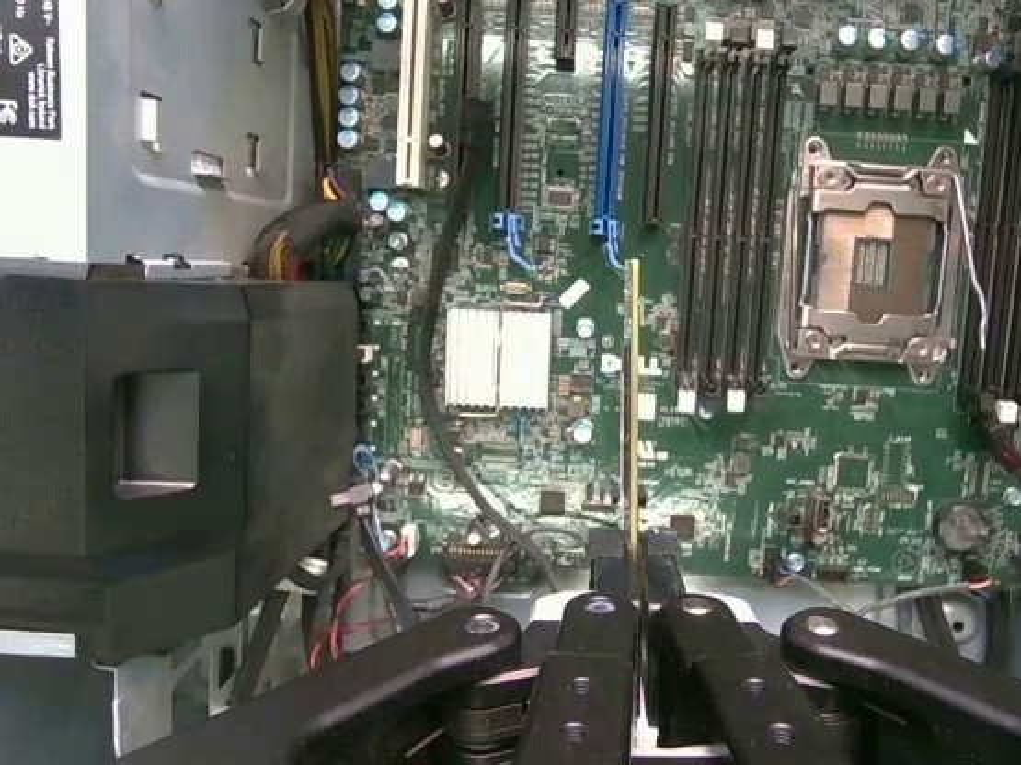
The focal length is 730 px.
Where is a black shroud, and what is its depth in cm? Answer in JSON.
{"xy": [168, 453], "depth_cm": 18.7}
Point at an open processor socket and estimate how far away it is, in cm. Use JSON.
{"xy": [880, 260], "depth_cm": 30.9}
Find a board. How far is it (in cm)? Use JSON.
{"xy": [550, 120], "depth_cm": 30.5}
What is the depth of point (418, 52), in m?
0.29
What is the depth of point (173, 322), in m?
0.18
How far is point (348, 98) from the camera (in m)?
0.30
